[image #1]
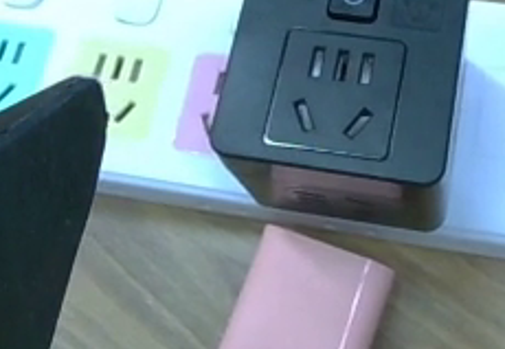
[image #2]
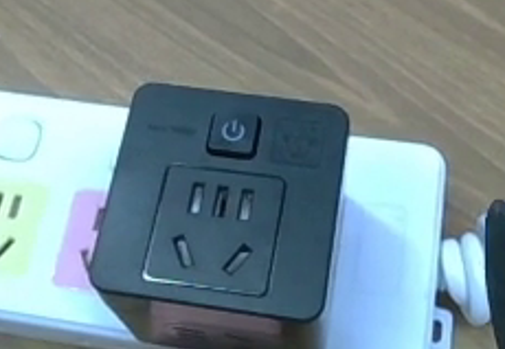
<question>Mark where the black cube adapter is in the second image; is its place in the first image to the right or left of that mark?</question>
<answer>Right</answer>
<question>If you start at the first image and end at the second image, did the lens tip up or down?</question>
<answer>Up</answer>
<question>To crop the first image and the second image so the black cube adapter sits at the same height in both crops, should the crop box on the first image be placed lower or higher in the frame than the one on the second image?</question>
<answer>Higher</answer>
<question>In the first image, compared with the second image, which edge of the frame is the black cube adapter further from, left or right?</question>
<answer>Left</answer>
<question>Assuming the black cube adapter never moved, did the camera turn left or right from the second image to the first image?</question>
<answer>Left</answer>
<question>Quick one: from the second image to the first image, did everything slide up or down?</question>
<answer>Up</answer>
